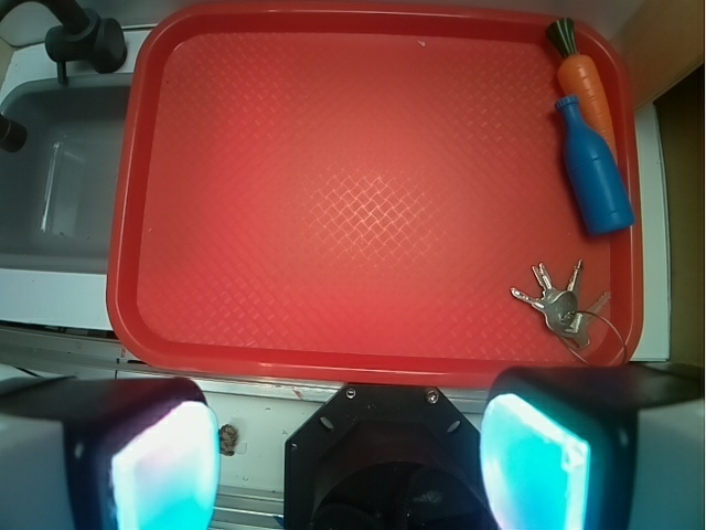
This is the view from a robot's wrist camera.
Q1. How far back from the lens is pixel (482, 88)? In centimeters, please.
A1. 29.8 cm.

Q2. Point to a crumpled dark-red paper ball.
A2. I don't see a crumpled dark-red paper ball.

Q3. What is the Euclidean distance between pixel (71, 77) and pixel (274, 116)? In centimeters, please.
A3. Approximately 21.2 cm.

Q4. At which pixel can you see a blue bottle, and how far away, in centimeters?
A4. (596, 170), 25.6 cm

